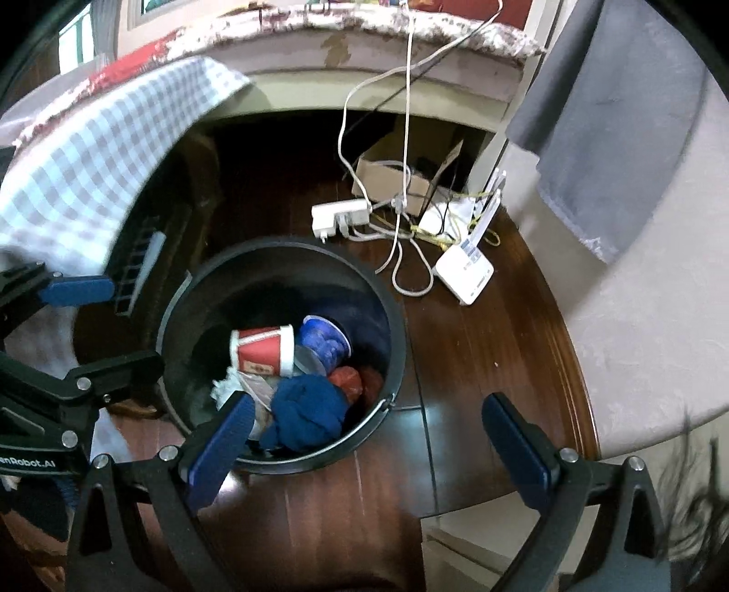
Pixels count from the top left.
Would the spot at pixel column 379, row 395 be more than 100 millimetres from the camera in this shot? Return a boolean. true
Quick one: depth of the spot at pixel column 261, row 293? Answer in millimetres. ~348 millimetres
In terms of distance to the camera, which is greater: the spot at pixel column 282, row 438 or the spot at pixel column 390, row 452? the spot at pixel column 390, row 452
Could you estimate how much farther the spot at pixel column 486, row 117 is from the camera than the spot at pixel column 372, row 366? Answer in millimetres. ~176 millimetres
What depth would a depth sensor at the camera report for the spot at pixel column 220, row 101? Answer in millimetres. ~363 millimetres
